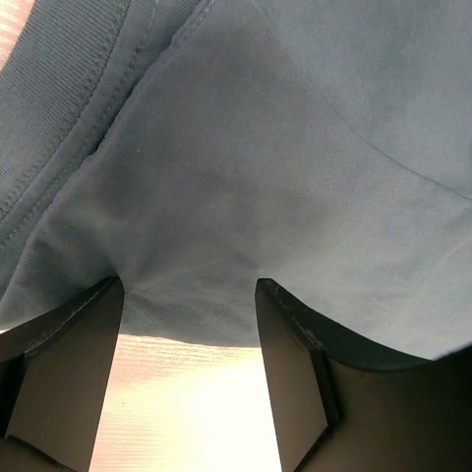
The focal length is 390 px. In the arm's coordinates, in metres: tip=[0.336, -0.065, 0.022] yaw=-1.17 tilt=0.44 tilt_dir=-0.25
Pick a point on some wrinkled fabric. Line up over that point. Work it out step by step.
Wrinkled fabric: at (301, 143)
Spot straight below the gripper: (185, 280)
Offset right in the picture ≈ 0.043 m
Offset up in the picture ≈ 0.051 m
Picture right, in the arm's axes = (cos(yaw), sin(yaw)) = (cos(-1.17), sin(-1.17)) = (0.390, -0.921)
Picture up, in the arm's axes = (-sin(yaw), cos(yaw)) = (0.921, 0.390)
Move = offset right × picture right + offset up × picture up = 0.043 × (0.390, -0.921) + 0.051 × (0.921, 0.390) = (0.064, -0.020) m
Target = tip + move = (0.336, -0.065) + (0.064, -0.020) = (0.400, -0.085) m
Distance to move = √(0.064² + (-0.020)²) = 0.067 m
Lined up before the move (within 0.02 m)? 0.067 ≥ 0.02, so no
